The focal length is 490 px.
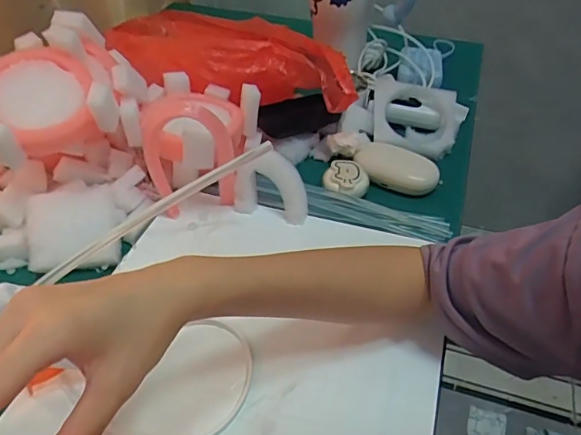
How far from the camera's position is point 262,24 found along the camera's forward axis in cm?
62.5

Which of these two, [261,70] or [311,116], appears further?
[311,116]

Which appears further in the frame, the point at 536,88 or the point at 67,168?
the point at 536,88

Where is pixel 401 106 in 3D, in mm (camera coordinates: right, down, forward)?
(143, -143, 618)

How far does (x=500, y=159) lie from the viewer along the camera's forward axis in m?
1.304

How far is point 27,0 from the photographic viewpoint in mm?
783

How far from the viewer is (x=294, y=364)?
1.248ft

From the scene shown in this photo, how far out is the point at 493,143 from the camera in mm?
1301

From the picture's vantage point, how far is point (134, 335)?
0.234 m

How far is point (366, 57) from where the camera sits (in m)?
0.734

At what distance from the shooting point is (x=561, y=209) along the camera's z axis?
1286 mm

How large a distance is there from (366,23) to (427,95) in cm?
17.2

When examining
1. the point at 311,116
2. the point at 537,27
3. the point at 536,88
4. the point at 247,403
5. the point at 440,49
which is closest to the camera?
the point at 247,403

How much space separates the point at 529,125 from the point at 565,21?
28.0 centimetres

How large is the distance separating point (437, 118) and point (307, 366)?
0.387 meters

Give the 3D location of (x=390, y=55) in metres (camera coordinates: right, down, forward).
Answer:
(0.153, -0.246, 0.736)

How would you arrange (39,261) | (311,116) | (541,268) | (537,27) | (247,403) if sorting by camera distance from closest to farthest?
(541,268), (247,403), (39,261), (311,116), (537,27)

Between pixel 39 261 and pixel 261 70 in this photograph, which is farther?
pixel 261 70

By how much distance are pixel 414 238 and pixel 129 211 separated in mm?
286

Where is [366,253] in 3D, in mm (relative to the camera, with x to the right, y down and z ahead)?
(58, 27, 362)

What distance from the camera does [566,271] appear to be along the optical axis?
10.84 inches

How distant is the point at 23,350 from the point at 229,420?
0.182 metres

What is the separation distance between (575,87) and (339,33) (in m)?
0.812
